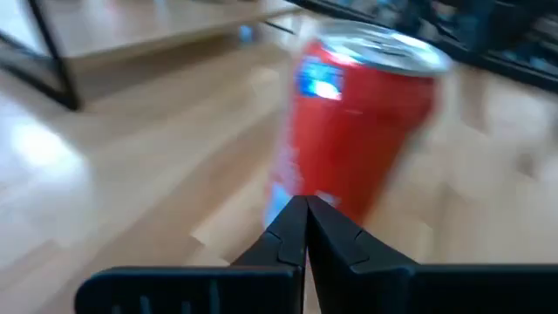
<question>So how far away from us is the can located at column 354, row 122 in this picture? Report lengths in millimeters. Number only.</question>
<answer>98</answer>
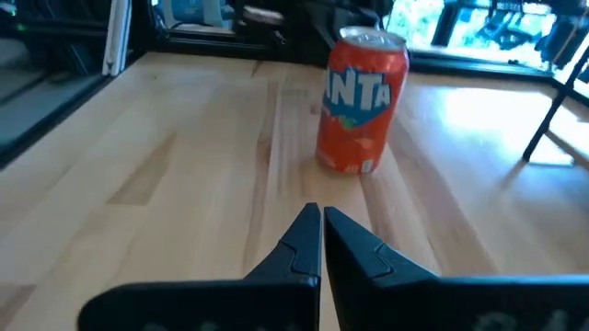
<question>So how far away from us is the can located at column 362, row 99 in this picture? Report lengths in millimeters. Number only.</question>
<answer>241</answer>
